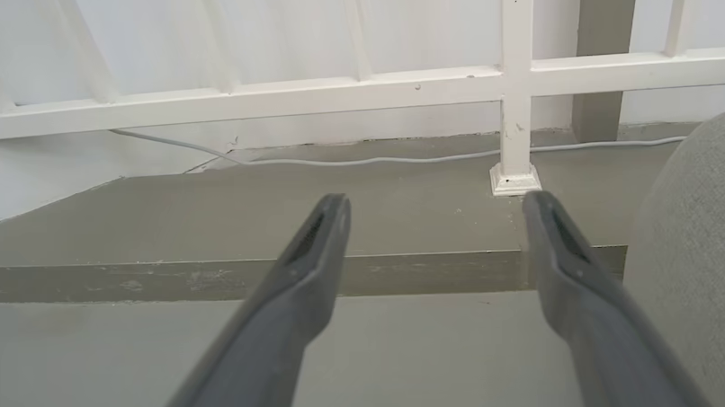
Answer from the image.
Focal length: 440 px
depth of the spot at (624, 78): 0.523 m
depth of the spot at (292, 103): 0.630 m
depth of the spot at (238, 62): 0.878 m
depth of the spot at (507, 78): 0.555 m
depth of the spot at (378, 1): 0.770 m
depth of the spot at (425, 261): 0.581 m
